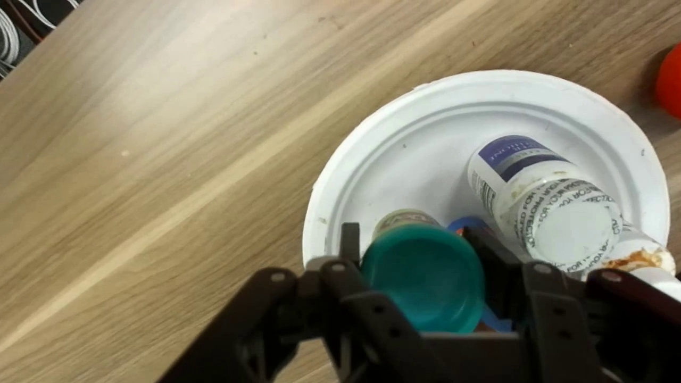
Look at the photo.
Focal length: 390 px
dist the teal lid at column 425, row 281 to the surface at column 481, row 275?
~0.8 in.
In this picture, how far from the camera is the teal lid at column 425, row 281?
~6.0 in.
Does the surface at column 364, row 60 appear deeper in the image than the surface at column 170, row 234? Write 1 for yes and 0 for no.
0
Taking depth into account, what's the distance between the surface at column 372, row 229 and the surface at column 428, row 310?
~4.2 in.
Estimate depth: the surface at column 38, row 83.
~9.2 in.
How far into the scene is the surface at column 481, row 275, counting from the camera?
~5.8 in.
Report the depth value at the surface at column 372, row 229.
~10.1 in.
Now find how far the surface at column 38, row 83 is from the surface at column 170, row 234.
~4.7 in.
